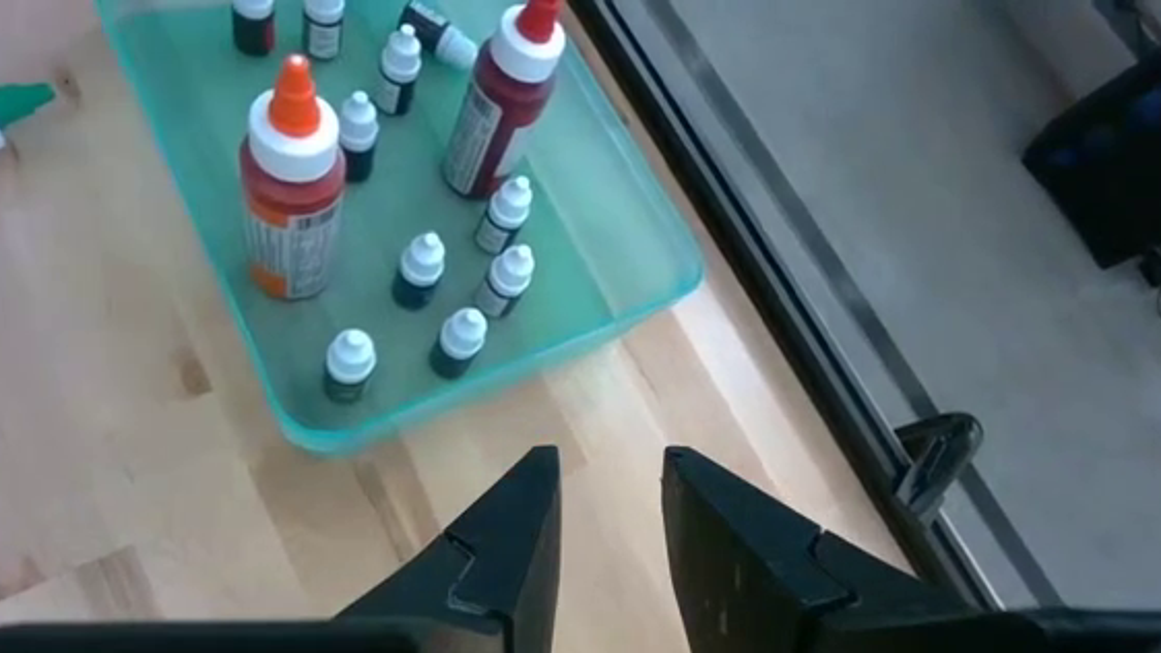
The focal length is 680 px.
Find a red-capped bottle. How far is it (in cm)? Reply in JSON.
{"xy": [519, 52], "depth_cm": 26.3}
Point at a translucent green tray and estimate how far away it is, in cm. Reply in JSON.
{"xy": [608, 234], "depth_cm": 34.3}
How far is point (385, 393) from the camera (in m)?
0.29
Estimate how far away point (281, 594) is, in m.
0.25
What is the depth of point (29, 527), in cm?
22.9
